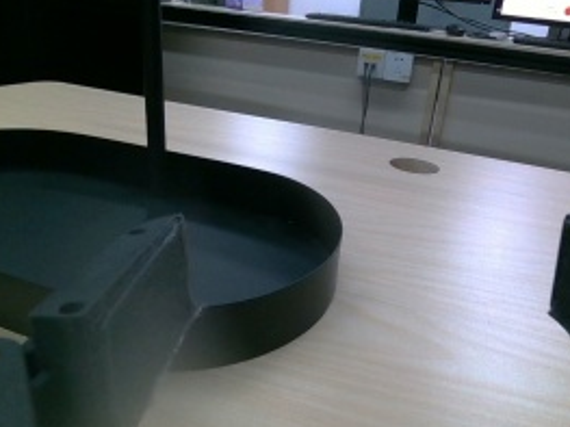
> Distance of the spot at pixel (x=406, y=280) from camera < 10 cm? (Y/N)
N.
> distance camera the spot at pixel (x=475, y=144)
Measure in centimeters.
132.6
> What depth does the camera see the spot at pixel (x=469, y=131) at, in centimeters?
132.5
